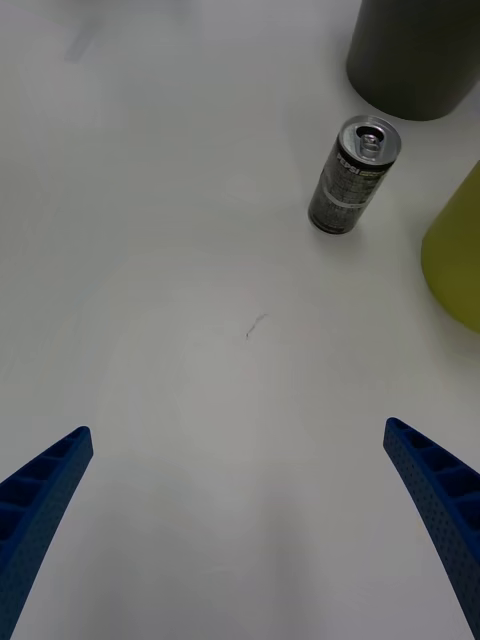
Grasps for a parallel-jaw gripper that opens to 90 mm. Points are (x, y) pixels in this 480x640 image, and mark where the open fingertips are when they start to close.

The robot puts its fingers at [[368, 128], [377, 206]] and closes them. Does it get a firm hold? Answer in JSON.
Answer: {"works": true}

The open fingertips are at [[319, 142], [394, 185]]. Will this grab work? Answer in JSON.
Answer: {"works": true}

